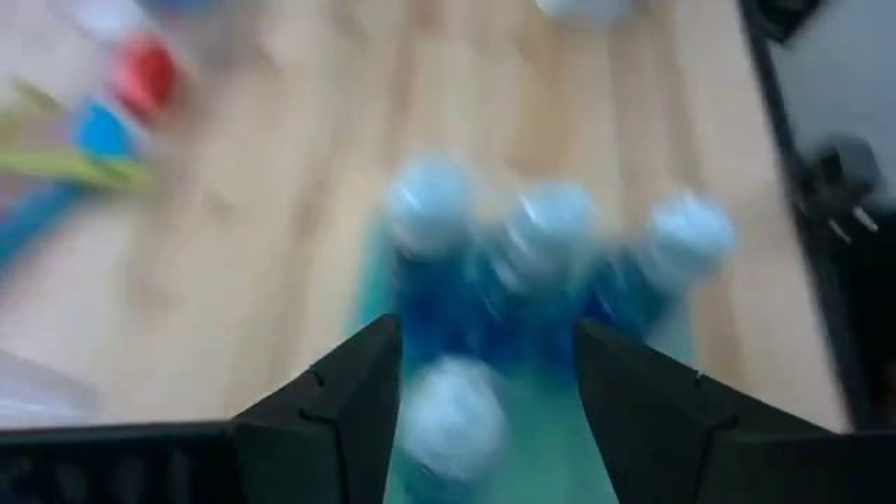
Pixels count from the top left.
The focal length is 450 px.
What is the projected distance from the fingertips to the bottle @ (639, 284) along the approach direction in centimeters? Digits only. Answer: 7.9
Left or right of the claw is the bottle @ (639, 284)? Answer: right
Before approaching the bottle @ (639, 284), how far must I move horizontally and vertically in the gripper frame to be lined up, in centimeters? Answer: right: 6.8 / down: 2.1
